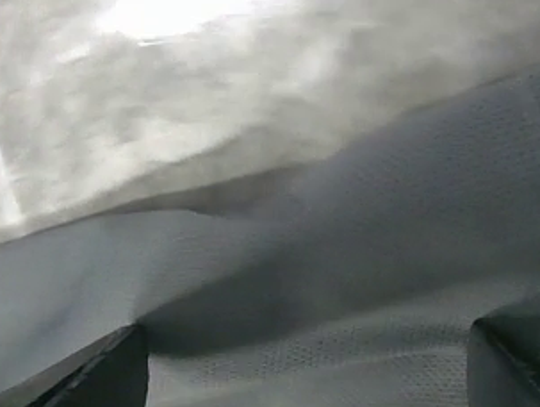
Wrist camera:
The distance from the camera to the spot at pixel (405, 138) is 13.3cm.
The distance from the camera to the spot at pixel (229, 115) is 15.1cm.
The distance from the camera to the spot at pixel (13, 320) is 20.6cm.
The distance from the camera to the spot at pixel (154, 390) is 18.7cm.
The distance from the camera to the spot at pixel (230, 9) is 14.1cm.
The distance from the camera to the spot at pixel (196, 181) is 16.2cm.
